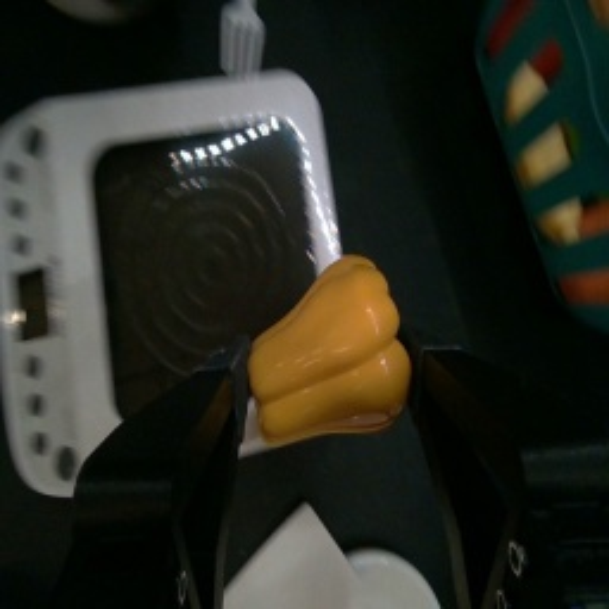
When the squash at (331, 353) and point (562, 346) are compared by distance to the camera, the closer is the squash at (331, 353).
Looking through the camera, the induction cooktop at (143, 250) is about 18.8cm away.
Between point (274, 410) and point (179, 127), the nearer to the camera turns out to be point (274, 410).
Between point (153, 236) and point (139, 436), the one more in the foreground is point (139, 436).
